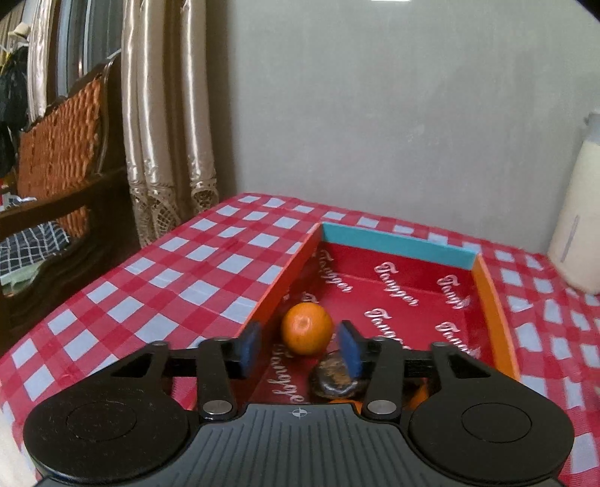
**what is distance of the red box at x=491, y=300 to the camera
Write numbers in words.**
eighteen centimetres

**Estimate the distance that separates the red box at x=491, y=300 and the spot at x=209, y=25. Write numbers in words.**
seventy centimetres

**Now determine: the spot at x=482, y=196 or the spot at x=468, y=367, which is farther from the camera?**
the spot at x=482, y=196

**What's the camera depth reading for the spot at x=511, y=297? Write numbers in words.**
twenty-six centimetres

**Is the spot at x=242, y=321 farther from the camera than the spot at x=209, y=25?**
no

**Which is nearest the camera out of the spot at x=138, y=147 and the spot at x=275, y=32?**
the spot at x=275, y=32

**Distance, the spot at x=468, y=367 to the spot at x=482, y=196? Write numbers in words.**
forty-three centimetres

